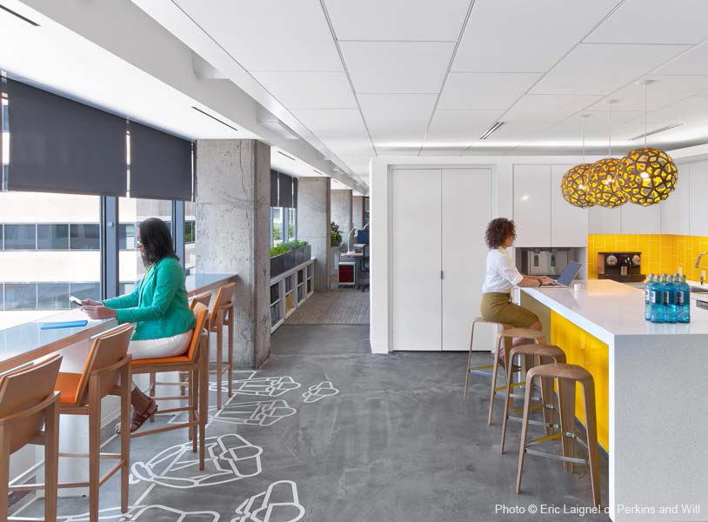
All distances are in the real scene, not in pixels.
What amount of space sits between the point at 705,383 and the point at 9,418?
3.14 metres

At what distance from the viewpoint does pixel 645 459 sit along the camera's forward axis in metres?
2.79

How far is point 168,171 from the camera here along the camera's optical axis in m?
5.51

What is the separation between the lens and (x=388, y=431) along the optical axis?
417 centimetres

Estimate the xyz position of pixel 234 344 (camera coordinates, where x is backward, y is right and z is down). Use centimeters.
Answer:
(-607, -132, 92)

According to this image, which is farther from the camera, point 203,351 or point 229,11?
point 203,351

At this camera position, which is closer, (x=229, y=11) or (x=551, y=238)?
(x=229, y=11)

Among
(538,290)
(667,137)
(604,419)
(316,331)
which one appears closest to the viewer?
(604,419)

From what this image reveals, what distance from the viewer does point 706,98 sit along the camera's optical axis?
14.6 ft

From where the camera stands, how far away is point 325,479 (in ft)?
11.2

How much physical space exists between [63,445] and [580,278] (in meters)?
5.68

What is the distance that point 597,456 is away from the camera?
9.85 ft

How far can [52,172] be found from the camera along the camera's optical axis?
3727 millimetres

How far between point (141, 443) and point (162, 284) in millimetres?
1317

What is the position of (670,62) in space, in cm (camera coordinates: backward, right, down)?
(-338, 194, -122)

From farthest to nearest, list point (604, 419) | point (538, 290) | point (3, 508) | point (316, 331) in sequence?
point (316, 331), point (538, 290), point (604, 419), point (3, 508)

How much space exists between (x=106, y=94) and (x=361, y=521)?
3.23 meters

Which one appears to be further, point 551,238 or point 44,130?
point 551,238

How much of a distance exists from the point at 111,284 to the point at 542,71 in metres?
3.80

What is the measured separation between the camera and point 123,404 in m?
2.98

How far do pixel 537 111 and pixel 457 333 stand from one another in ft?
9.16

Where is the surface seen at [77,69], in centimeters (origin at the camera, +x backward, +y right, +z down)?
(-321, -161, -112)

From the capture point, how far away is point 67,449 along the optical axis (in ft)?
10.5
